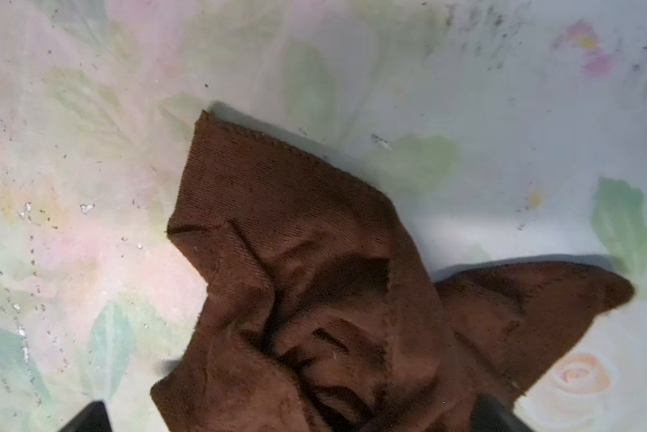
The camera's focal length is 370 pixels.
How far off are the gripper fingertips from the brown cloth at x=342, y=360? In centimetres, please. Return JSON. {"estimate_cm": 9.7}
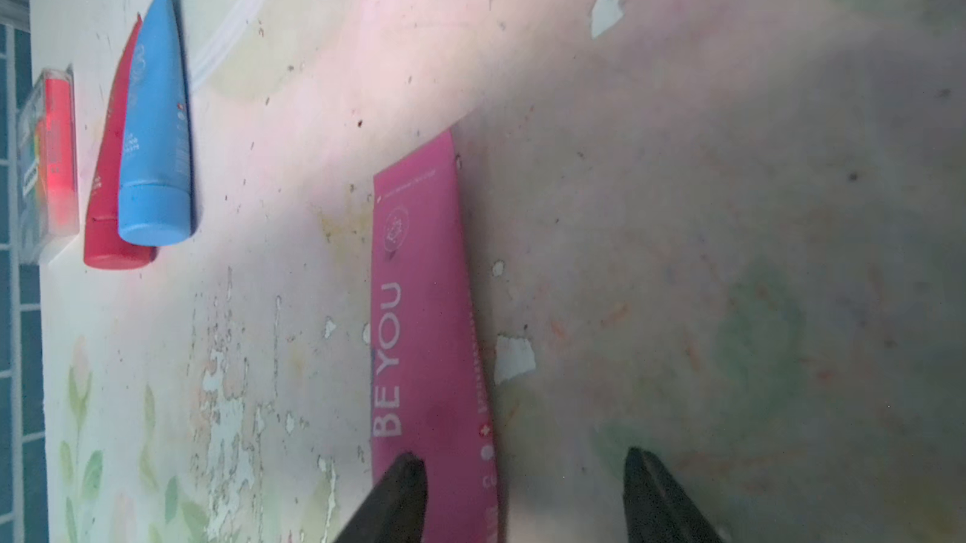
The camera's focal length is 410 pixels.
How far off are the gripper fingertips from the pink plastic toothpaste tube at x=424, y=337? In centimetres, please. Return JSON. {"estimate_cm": 3.8}
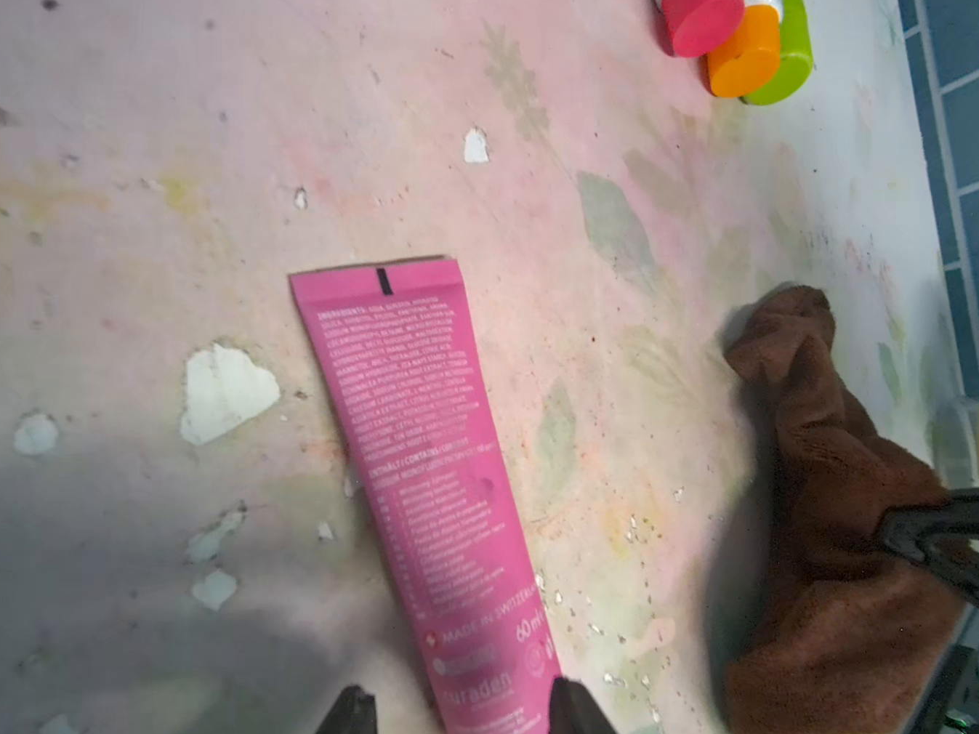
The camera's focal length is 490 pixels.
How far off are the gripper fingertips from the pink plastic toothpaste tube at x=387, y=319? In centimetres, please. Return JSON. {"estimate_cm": 7.7}
